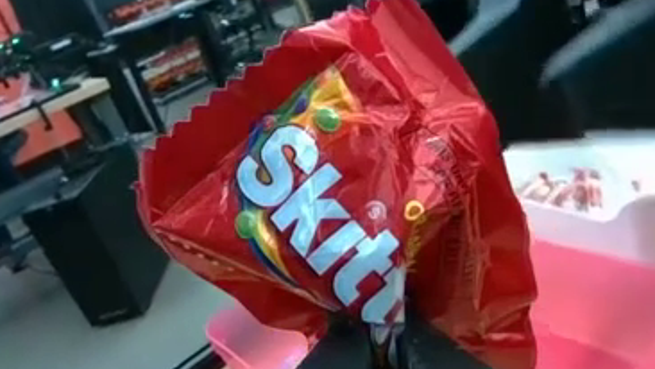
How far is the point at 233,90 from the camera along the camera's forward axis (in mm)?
107

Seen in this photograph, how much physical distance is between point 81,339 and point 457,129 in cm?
261.9

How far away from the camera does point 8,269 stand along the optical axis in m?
3.422

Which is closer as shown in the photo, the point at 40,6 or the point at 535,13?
the point at 535,13

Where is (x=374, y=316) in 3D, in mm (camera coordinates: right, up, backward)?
(8, -21, -92)

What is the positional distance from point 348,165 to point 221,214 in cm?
2.4

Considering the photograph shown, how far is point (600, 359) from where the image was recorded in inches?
13.71

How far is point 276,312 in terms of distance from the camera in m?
0.104

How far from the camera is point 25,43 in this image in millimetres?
2977

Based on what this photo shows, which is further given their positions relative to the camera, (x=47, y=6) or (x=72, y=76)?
(x=47, y=6)

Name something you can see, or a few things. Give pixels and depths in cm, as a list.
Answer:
- red candy packet (348, 178): 9.7 cm

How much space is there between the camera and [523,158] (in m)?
0.545

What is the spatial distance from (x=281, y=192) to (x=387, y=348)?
3.1cm

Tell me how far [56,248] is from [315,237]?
2.436 metres

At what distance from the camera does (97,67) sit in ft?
10.370

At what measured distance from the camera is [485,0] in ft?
0.560

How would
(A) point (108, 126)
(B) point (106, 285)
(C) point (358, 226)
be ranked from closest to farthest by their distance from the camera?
(C) point (358, 226), (B) point (106, 285), (A) point (108, 126)

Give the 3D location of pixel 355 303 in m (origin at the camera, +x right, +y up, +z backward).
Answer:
(0.004, -0.019, -0.092)
